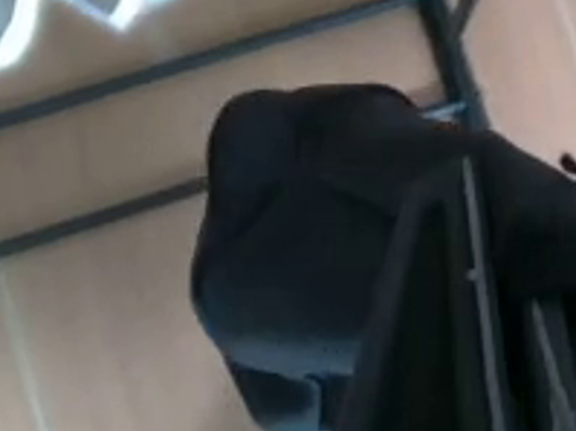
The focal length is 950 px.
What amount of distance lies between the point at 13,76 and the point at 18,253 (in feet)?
0.780

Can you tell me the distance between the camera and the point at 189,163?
1.304 meters

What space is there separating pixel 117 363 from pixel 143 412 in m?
0.073

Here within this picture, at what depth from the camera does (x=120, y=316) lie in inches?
50.51

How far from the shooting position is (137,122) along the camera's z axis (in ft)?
4.315

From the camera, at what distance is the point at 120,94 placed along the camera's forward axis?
4.337 feet

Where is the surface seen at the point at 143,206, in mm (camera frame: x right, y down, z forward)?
(-186, -11, 1290)

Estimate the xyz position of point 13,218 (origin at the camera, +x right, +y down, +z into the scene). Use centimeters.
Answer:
(-35.5, 0.5, 130.4)

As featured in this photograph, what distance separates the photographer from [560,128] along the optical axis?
129.5 cm

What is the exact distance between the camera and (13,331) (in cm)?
128.5

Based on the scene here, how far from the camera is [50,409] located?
4.166 feet

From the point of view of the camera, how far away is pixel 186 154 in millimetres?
1306

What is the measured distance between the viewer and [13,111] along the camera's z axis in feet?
4.306

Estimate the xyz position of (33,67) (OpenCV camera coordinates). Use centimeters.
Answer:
(-33.5, -19.7, 133.0)
